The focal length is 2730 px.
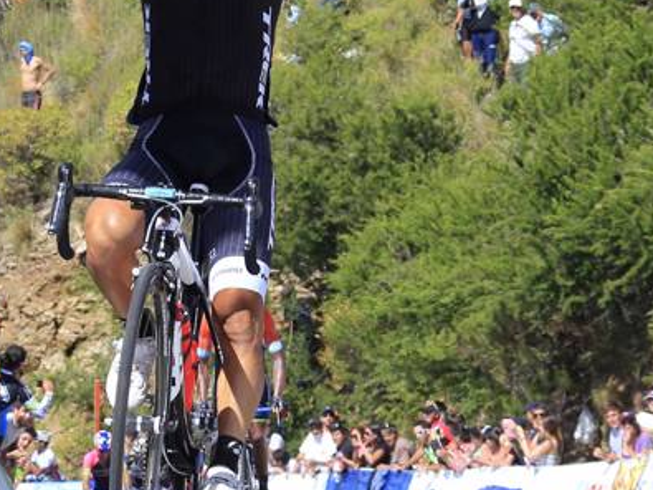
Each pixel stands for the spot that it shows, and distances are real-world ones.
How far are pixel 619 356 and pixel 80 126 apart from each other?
22348 millimetres

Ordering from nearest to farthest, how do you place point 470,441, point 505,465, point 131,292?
point 131,292
point 505,465
point 470,441

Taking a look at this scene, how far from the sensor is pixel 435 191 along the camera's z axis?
5294cm

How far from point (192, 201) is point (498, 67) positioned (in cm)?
4847

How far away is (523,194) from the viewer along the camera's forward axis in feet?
155

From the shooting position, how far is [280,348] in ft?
56.7

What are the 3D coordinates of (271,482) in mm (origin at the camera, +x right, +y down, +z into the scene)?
(-622, 2708, 31250)

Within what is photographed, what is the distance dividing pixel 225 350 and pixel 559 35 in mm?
43238

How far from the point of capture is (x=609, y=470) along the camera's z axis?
21.6 metres

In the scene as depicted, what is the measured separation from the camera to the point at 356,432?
35.3m

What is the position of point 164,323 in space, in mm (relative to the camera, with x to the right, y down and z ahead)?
(-491, 238, 8285)

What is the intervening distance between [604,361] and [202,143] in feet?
129

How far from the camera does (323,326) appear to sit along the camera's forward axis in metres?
54.7

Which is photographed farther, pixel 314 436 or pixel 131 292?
pixel 314 436

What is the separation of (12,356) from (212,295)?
15062 millimetres

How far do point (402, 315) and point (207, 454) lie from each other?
4028cm

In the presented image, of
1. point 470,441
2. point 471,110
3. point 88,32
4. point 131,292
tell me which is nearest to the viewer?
point 131,292

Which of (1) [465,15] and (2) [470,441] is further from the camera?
(1) [465,15]

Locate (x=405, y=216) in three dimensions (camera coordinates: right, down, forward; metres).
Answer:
(1.50, -0.55, 51.58)

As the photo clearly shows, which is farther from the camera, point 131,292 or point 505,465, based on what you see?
point 505,465

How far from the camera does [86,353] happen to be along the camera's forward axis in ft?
193

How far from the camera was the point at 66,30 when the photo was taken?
71784 millimetres

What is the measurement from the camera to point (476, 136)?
57011 mm
